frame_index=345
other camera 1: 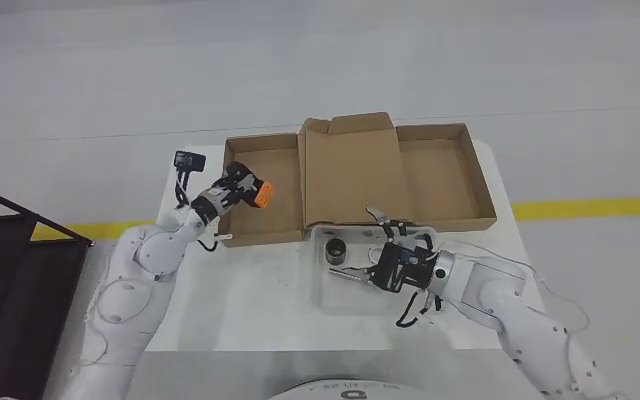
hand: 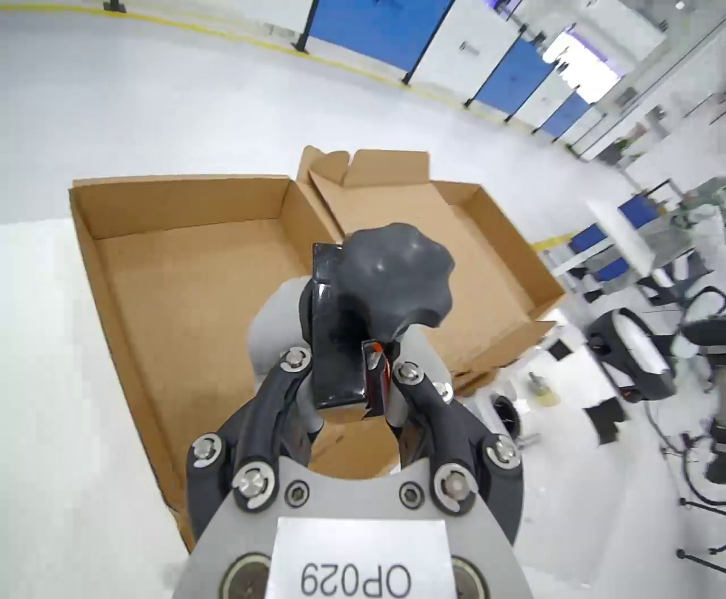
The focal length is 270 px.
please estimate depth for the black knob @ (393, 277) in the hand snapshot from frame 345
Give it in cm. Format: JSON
{"answer_cm": 6.8}
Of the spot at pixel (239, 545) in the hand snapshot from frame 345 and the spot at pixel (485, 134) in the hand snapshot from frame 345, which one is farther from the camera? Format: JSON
{"answer": "spot at pixel (485, 134) in the hand snapshot from frame 345"}
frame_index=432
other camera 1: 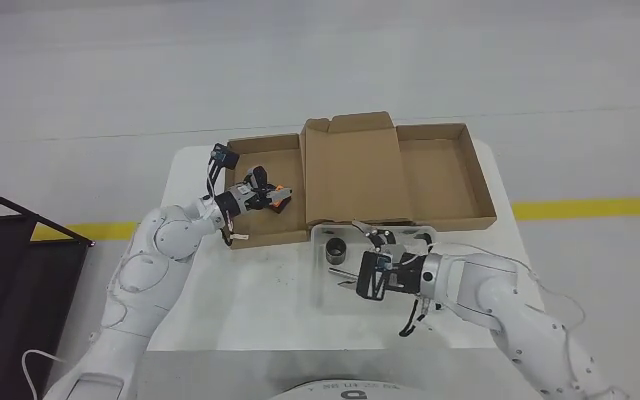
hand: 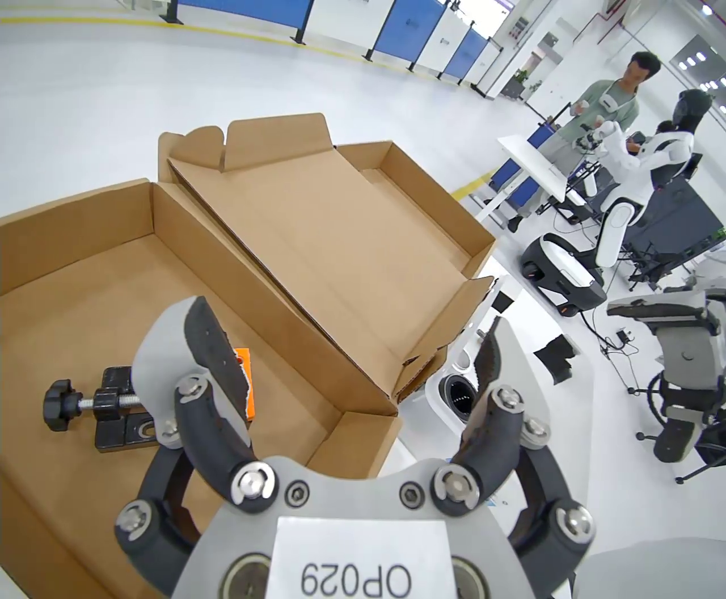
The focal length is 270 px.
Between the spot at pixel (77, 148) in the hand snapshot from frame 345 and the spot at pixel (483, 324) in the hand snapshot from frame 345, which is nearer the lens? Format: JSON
{"answer": "spot at pixel (483, 324) in the hand snapshot from frame 345"}
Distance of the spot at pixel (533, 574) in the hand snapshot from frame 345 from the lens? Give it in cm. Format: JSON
{"answer_cm": 29.3}
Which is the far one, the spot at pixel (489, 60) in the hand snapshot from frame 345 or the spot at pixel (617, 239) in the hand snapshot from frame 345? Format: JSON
{"answer": "spot at pixel (489, 60) in the hand snapshot from frame 345"}
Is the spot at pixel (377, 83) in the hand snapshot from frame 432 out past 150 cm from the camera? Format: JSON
{"answer": true}
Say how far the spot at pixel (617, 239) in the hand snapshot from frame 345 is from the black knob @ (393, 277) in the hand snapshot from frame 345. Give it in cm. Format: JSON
{"answer_cm": 248.4}
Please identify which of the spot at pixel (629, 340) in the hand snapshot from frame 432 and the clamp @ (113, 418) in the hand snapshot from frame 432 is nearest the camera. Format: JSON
{"answer": "clamp @ (113, 418) in the hand snapshot from frame 432"}
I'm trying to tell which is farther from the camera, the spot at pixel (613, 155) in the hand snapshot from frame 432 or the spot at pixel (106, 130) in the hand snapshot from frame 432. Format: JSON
{"answer": "spot at pixel (613, 155) in the hand snapshot from frame 432"}
